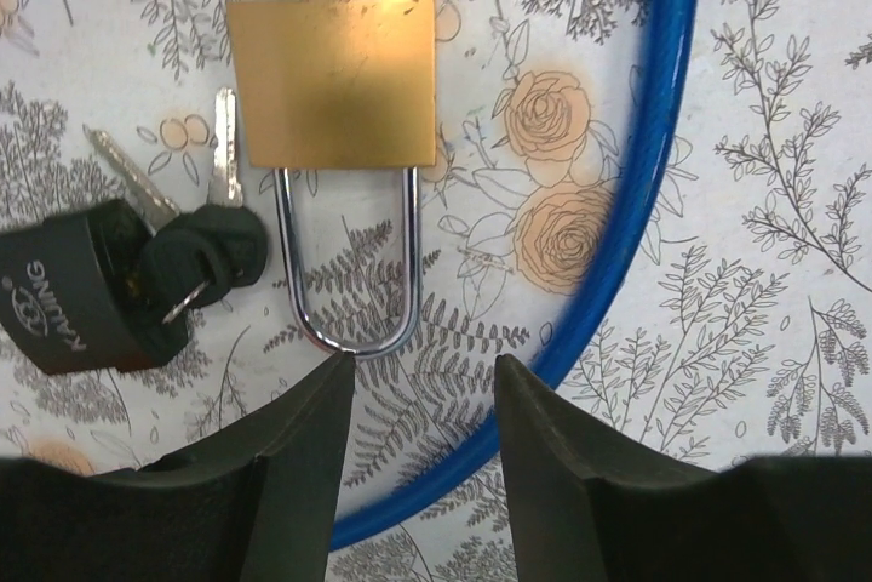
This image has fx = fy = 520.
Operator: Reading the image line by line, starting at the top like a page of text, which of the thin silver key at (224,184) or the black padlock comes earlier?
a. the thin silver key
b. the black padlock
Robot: a
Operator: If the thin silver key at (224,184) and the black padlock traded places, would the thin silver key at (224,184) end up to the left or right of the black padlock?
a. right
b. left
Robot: b
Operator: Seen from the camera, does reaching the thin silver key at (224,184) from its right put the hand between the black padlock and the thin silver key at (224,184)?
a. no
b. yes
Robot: a
